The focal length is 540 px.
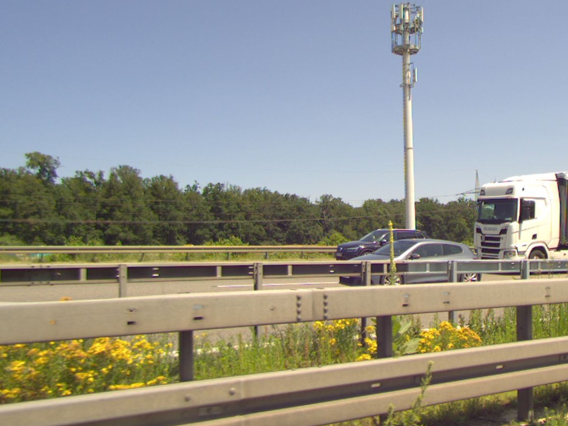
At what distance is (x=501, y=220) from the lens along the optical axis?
2171cm

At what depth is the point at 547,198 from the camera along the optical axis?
67.2ft

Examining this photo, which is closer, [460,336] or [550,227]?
[460,336]

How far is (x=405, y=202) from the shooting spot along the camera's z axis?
7623cm

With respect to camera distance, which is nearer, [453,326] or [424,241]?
[453,326]

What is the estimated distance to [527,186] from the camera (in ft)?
68.3

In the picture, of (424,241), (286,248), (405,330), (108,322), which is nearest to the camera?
(108,322)

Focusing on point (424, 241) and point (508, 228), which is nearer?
point (424, 241)

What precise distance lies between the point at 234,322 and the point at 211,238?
2952 centimetres

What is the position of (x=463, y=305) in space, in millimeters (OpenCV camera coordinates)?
(1247, 618, 3572)

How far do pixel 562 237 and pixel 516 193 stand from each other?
2577 mm

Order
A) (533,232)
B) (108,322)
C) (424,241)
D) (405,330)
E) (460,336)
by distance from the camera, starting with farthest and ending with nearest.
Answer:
1. (533,232)
2. (424,241)
3. (405,330)
4. (460,336)
5. (108,322)

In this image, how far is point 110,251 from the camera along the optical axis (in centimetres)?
2969

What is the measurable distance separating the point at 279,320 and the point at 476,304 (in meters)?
1.50

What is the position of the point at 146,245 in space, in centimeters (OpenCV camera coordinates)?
(-621, 148, 2616)

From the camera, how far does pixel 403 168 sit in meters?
76.6

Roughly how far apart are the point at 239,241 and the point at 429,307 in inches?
958

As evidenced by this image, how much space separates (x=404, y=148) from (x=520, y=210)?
5550 centimetres

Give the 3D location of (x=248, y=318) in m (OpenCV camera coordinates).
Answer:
(-0.19, 0.56, 3.02)

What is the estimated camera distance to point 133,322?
2834mm

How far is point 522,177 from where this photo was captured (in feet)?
73.0

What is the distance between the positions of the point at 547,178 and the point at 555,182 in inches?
16.1

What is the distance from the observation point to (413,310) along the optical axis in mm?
3465
